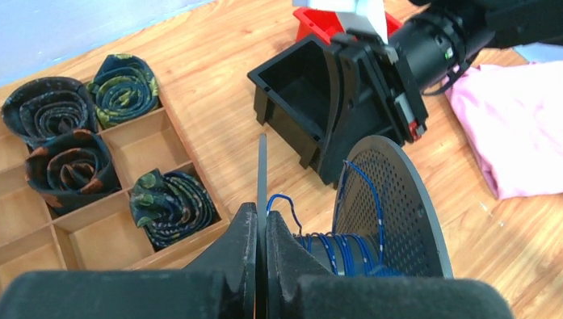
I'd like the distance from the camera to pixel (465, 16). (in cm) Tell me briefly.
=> The camera sees pixel (465, 16) at a depth of 28.7 cm.
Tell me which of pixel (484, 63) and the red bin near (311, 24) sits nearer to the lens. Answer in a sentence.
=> Between pixel (484, 63) and the red bin near (311, 24), the one that comes first in depth is the red bin near (311, 24).
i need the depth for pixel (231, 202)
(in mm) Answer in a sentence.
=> The estimated depth of pixel (231, 202) from the camera is 449 mm.
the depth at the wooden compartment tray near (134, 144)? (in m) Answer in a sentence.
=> The estimated depth of the wooden compartment tray near (134, 144) from the camera is 0.461 m.
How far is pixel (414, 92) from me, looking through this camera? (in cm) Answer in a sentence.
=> The estimated depth of pixel (414, 92) from the camera is 28.5 cm.
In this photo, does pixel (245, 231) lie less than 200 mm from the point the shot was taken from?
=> Yes.
